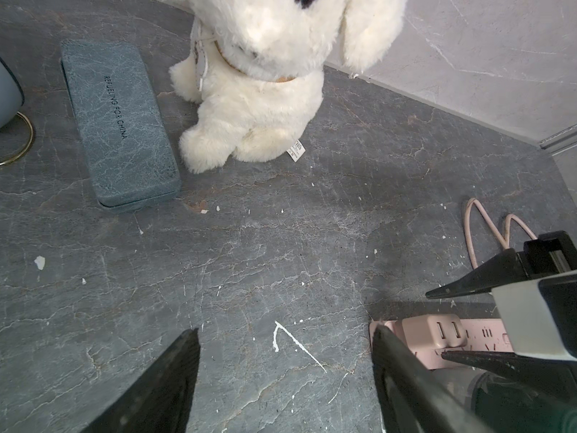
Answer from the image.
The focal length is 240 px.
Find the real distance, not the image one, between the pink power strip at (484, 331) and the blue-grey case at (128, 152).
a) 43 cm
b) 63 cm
a
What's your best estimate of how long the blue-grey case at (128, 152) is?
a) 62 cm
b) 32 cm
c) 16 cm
c
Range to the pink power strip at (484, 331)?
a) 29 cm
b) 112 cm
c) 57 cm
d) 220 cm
a
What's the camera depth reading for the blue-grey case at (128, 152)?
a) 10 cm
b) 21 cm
b
